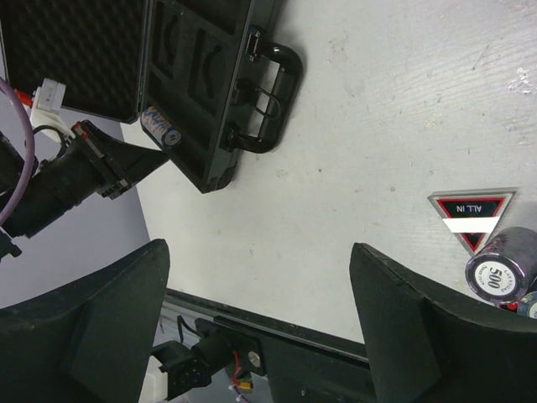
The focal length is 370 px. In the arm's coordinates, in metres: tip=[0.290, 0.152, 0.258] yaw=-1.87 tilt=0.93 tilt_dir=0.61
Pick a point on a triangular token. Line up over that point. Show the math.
Triangular token: pixel (469, 209)
Going straight down, the gripper lands at: (471, 153)
Offset right in the picture ≈ 0.009 m
Offset up in the picture ≈ -0.049 m
Picture right, in the arm's axes = (cos(yaw), sin(yaw)) = (cos(-1.87), sin(-1.87)) = (-0.295, -0.956)
Picture up, in the arm's axes = (-sin(yaw), cos(yaw)) = (0.956, -0.295)
Move = offset right × picture right + offset up × picture up = 0.009 × (-0.295, -0.956) + (-0.049) × (0.956, -0.295) = (-0.049, 0.006) m
Target = tip + move = (0.290, 0.152) + (-0.049, 0.006) = (0.241, 0.158) m
Distance to move = √((-0.049)² + 0.006²) = 0.049 m
Lined up already (within 0.02 m)? 0.049 ≥ 0.02, so no
